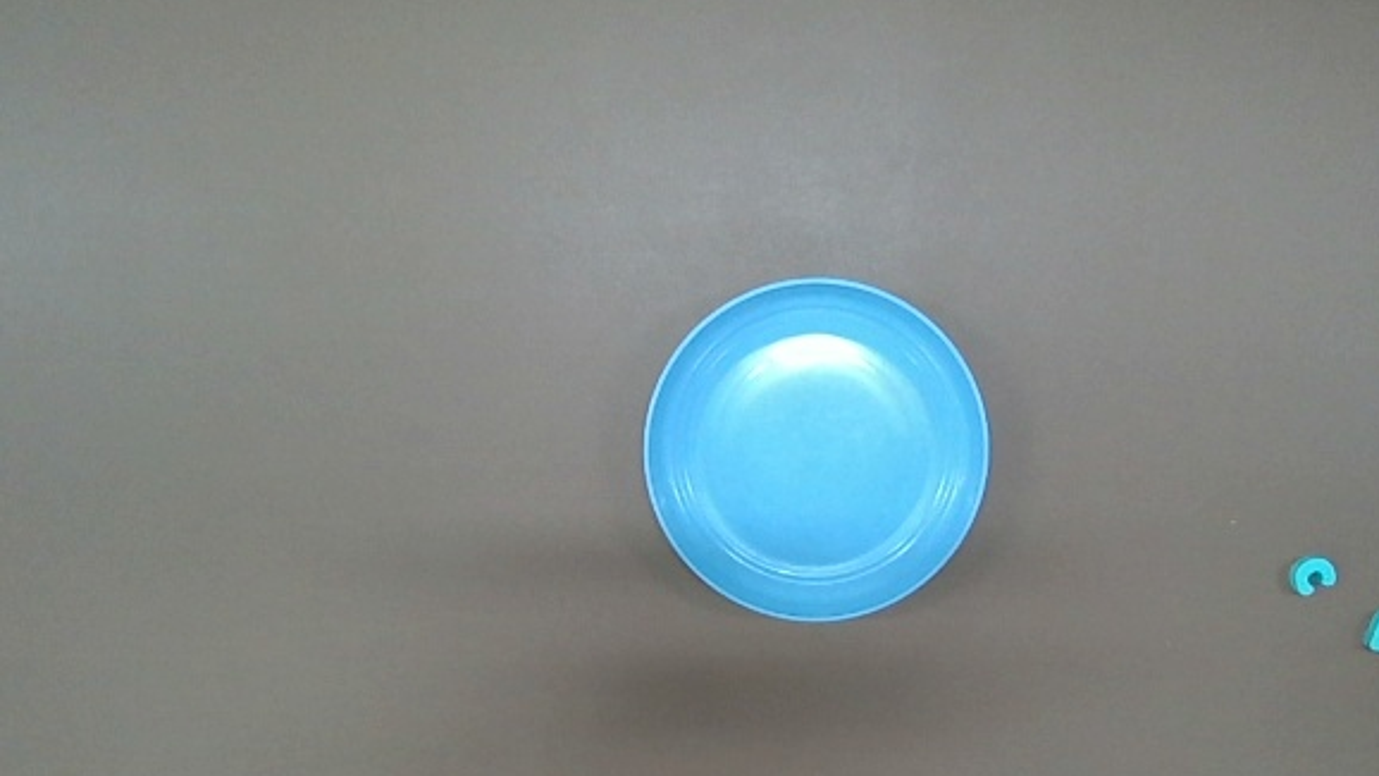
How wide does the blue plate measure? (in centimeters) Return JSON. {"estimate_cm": 19.7}
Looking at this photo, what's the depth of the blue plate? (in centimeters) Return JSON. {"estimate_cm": 54.8}
